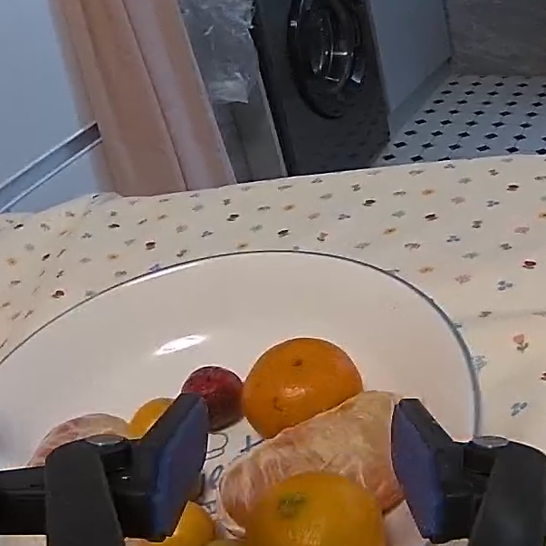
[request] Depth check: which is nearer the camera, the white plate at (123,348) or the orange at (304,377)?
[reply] the orange
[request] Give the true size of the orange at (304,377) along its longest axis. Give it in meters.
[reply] 0.04 m
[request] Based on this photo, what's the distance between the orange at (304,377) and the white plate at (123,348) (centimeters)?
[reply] 10 cm
